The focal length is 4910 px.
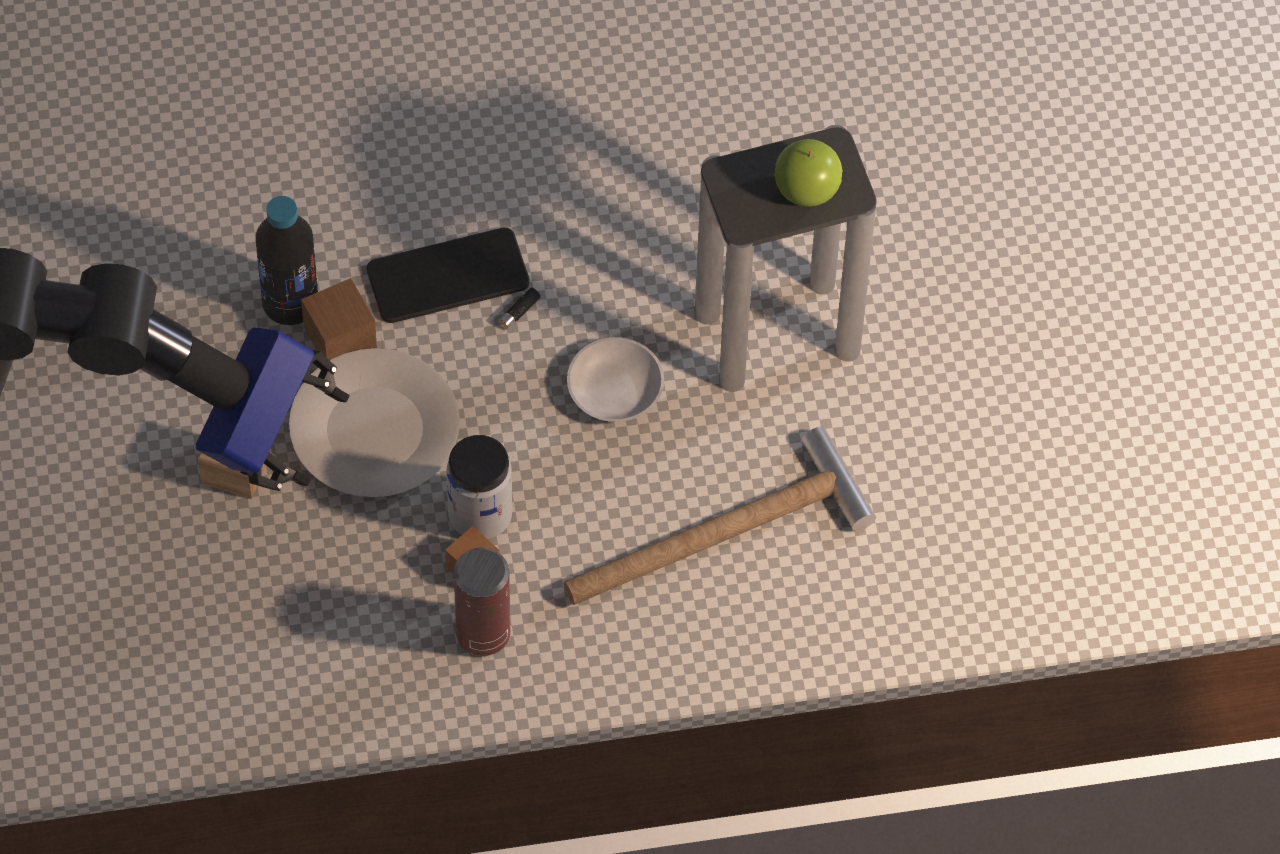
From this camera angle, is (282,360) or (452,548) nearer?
(282,360)

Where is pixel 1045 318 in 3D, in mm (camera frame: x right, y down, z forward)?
(410, -110, 4967)

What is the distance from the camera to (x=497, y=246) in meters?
4.990

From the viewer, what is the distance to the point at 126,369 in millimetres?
4376

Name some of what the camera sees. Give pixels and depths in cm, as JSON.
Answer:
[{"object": "cube", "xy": [339, 320], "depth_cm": 489.0}, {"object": "bowl", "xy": [615, 379], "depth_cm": 492.0}]

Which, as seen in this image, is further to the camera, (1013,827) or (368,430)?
(368,430)

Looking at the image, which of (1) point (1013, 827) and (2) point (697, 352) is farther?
(2) point (697, 352)

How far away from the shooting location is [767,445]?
4.891 meters

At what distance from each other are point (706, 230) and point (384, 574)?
1.515 feet

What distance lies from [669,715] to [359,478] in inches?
15.64

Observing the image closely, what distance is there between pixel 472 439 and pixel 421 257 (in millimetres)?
294

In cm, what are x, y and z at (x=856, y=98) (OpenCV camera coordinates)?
(22.5, -34.1, 509.3)

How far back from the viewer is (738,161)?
4.724m

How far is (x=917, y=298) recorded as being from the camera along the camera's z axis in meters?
4.976

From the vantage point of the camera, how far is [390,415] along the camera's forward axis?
489.6cm

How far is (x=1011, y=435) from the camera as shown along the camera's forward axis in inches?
192.92

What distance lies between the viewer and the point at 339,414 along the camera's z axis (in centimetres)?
489.6

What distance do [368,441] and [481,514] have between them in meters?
0.169
